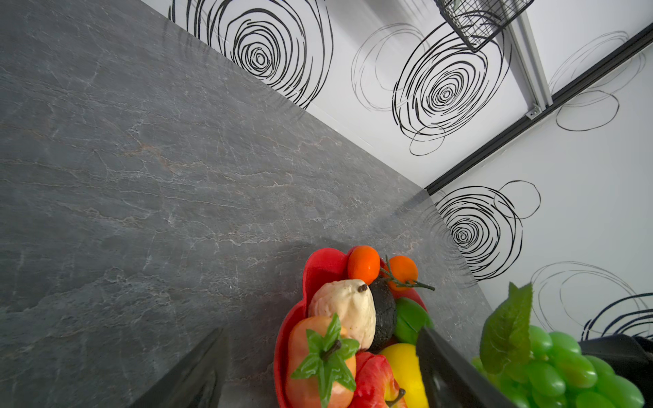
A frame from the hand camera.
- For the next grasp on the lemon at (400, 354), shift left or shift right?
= right
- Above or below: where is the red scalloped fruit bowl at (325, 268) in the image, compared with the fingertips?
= Above
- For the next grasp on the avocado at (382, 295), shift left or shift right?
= right
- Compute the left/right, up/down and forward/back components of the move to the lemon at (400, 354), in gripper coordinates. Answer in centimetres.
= right by 7.9, down by 14.1, forward by 8.2
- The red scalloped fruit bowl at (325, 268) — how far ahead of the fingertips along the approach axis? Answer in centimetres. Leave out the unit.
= 13.3
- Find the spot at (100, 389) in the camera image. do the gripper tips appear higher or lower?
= Higher
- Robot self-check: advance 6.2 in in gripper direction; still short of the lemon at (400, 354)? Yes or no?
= No
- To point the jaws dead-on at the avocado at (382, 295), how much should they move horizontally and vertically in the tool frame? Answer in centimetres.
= right by 6.9, down by 11.5
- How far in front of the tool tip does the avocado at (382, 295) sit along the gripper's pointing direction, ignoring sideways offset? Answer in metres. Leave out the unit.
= 0.131
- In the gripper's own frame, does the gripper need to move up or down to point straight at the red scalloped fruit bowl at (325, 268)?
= down
